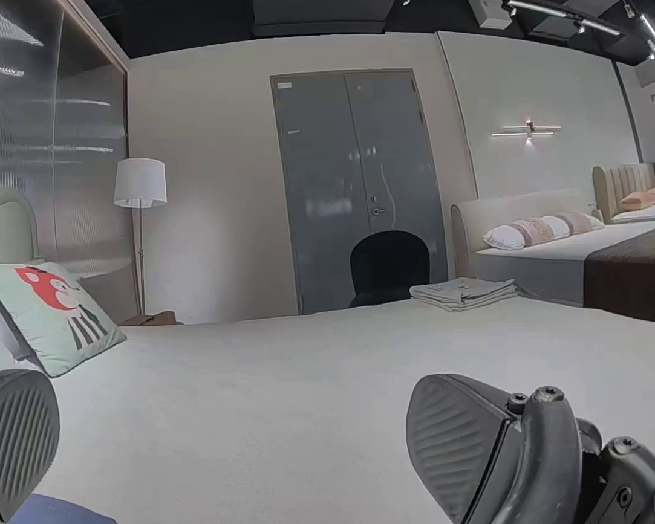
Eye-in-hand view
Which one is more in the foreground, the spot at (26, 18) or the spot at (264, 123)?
the spot at (26, 18)
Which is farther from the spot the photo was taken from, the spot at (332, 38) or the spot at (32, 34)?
the spot at (332, 38)
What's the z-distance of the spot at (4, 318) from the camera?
~25.8 in
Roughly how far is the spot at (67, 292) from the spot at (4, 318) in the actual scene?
~9.3 in
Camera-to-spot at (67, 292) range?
~34.3 in
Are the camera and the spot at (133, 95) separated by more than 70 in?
yes
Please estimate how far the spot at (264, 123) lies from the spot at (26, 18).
~82.4 in
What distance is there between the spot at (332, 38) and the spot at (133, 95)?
~80.1 in
